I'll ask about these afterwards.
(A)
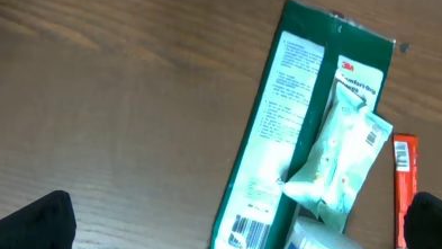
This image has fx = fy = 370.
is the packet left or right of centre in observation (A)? Right.
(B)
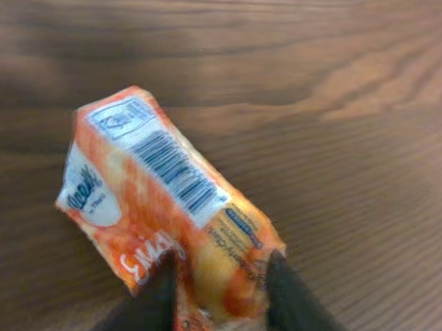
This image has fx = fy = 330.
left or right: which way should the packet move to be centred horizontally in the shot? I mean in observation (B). Right.
